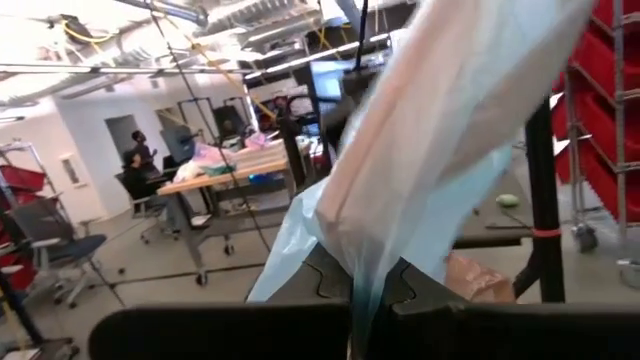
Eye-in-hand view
### Which has more distance from the camera: the surface at (606, 324) or the surface at (29, 200)?
The surface at (29, 200)

### What's the range from the camera to the surface at (11, 262) in metres?
2.4 metres

### How big is the depth gap between the surface at (55, 105) and the surface at (510, 215) in metres?
3.6 metres

### How far into the scene is the surface at (620, 129), counting from the camera in metres?
1.6 metres

### How far from the camera would you say the surface at (486, 216) is in metres?
1.1 metres

